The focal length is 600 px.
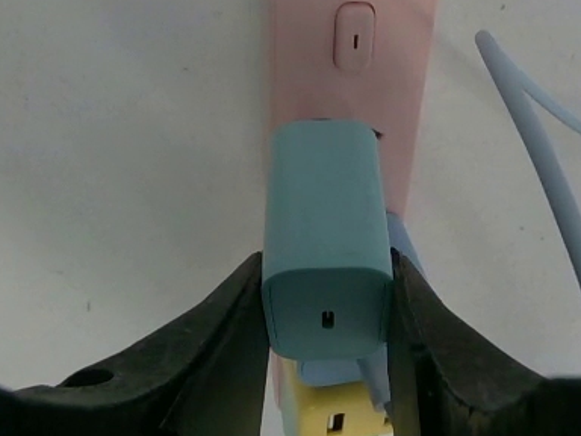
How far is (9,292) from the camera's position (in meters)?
0.226

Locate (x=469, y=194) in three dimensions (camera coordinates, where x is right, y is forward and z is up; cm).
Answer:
(7.1, 22.8, 0.9)

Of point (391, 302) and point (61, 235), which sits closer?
point (391, 302)

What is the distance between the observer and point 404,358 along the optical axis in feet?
0.272

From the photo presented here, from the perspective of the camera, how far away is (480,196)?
0.229 m

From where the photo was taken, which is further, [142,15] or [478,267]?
[478,267]

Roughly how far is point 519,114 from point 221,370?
16.7 cm

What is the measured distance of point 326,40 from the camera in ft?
0.502

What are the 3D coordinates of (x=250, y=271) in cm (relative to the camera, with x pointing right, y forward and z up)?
(-0.8, 13.2, -1.2)

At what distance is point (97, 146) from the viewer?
7.62 inches

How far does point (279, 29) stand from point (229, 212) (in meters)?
0.083

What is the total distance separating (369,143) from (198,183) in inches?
3.31

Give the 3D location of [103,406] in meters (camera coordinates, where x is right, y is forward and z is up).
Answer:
(-0.010, 0.035, -0.011)

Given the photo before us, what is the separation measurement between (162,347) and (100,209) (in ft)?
0.424

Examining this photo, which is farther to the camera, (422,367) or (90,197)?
(90,197)

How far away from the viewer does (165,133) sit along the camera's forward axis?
0.194 meters

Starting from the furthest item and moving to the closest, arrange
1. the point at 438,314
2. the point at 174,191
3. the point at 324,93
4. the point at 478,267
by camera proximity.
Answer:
the point at 478,267, the point at 174,191, the point at 324,93, the point at 438,314

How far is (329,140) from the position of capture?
14.0 centimetres

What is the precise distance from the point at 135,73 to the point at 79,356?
129mm

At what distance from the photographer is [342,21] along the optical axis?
0.149 metres

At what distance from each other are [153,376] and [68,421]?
4.6 centimetres

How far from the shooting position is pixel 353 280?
12.2 centimetres

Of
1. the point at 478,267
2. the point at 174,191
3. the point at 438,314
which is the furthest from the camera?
the point at 478,267
